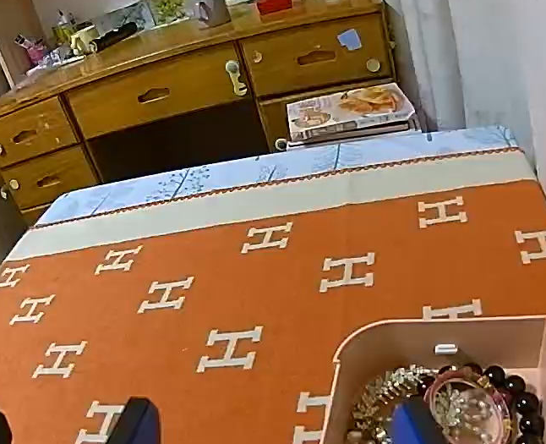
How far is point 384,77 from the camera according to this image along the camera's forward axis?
3.836ft

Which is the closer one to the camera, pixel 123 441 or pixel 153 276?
pixel 123 441

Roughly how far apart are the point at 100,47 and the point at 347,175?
1.286 meters

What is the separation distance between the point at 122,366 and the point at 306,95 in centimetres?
92.8

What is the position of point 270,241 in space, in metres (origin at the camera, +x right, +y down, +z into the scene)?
(-0.003, 0.019, 0.509)

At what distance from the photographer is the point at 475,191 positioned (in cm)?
48.9

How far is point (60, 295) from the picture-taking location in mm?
532

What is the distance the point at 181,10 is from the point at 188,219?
4.193ft

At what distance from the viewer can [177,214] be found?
610mm

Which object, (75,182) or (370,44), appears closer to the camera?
(370,44)

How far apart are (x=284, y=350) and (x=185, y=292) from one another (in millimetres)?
134

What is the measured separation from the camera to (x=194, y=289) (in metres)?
0.476

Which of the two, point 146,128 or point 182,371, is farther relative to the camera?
point 146,128

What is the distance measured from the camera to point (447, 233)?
447 millimetres

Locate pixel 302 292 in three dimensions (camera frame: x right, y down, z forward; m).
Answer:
(0.025, 0.059, 0.433)

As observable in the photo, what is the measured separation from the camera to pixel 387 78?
1.168 m

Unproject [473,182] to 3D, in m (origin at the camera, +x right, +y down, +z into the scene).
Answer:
(0.206, -0.044, 0.505)

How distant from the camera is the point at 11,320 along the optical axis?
1.713ft

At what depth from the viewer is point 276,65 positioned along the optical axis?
118.6cm

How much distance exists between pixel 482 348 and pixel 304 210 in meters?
0.275

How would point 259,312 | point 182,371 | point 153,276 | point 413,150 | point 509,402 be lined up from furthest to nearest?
point 413,150 → point 153,276 → point 259,312 → point 182,371 → point 509,402

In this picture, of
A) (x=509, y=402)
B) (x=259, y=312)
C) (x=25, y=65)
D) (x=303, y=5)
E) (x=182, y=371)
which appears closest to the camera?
(x=509, y=402)

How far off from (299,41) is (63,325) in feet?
2.921
